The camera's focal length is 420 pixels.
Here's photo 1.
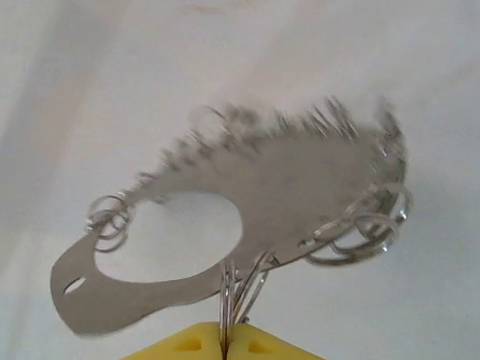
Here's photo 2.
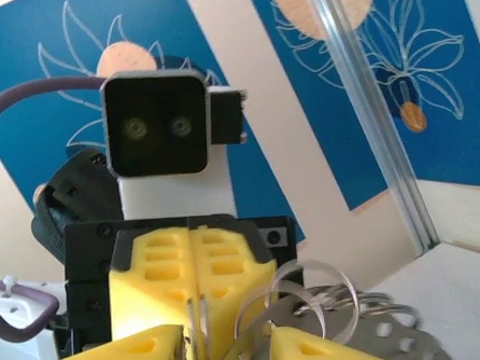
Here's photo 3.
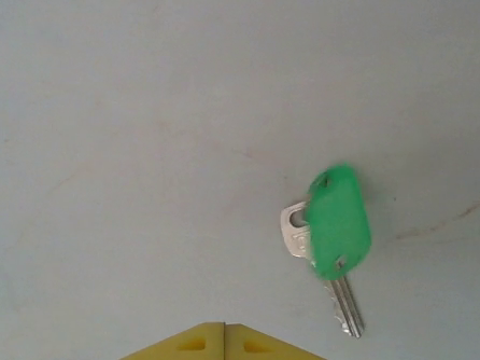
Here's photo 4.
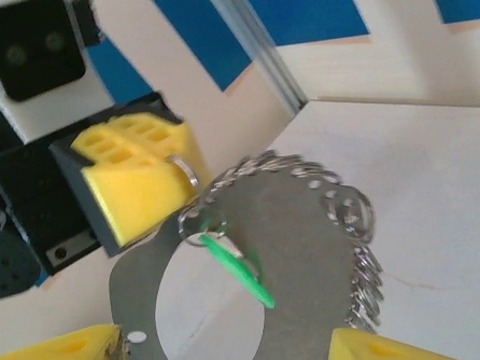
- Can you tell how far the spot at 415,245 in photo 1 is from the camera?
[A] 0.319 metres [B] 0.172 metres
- [B]
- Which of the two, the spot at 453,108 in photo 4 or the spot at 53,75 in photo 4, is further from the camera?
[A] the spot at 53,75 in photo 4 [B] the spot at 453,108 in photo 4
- [B]
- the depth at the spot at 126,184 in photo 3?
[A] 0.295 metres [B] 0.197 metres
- [B]
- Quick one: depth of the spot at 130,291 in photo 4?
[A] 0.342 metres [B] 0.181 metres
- [B]
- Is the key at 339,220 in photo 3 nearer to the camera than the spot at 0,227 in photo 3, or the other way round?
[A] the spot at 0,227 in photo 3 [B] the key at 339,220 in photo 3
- [B]
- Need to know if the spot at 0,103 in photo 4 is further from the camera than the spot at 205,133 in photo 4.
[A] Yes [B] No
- [B]
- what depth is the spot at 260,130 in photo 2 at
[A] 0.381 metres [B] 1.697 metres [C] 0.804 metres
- [C]
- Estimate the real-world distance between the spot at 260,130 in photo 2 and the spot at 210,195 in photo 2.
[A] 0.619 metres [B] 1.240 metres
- [A]
